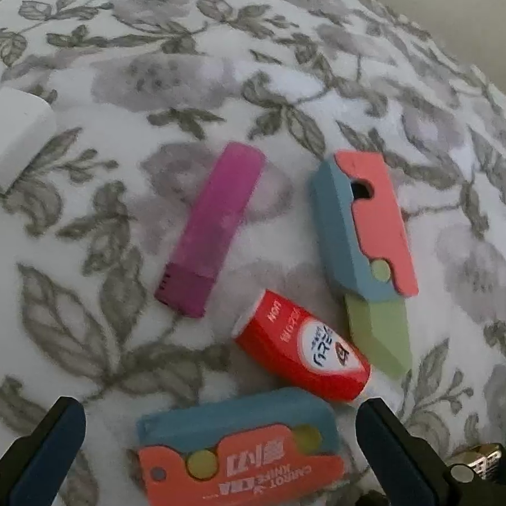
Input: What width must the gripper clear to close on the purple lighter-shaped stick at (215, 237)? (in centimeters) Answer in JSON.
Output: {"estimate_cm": 2.0}
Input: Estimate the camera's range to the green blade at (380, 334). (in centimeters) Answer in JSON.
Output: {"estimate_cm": 13.0}
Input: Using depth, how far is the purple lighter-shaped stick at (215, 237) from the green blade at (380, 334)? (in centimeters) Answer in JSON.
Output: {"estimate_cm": 7.8}
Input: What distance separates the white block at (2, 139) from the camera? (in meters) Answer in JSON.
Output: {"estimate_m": 0.114}
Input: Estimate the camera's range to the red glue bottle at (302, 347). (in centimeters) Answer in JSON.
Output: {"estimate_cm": 11.6}
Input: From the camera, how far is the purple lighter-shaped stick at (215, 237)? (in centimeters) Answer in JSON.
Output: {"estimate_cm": 13.3}
